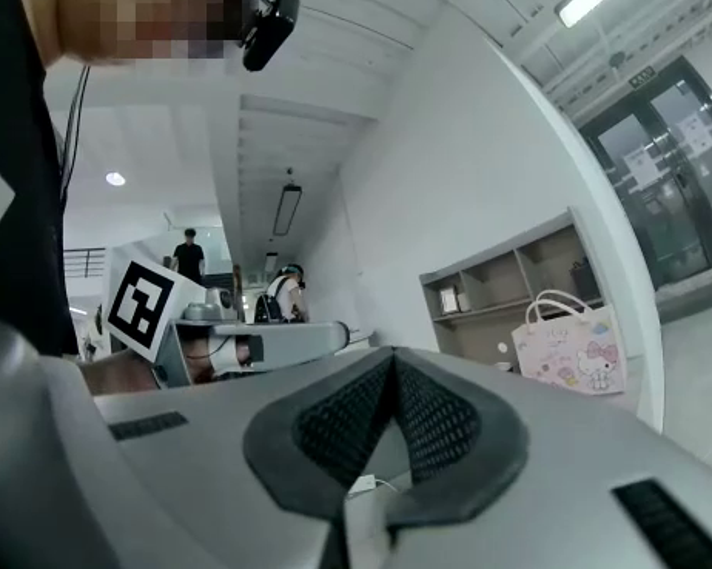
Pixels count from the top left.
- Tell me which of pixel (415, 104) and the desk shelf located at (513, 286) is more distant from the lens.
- Pixel (415, 104).
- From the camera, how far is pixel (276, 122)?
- 5.7 ft.
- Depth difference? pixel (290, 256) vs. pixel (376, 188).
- 9.7 ft.
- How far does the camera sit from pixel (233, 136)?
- 5.0 ft.
